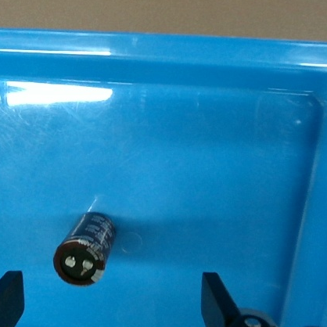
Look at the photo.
Input: Which side of the fingers is the capacitor at x=86, y=249 on, and how far over?
Output: 1.5 centimeters to the left.
Input: The capacitor at x=86, y=249 relative to the end effector axis, up/down, as seen from the wrist camera?
(a) 2.1 centimeters up
(b) 2.1 centimeters down
Output: (a)
Input: How far is it, along the gripper's heading, from the fingertips to the capacitor at x=86, y=249?
Output: 0.5 centimeters.
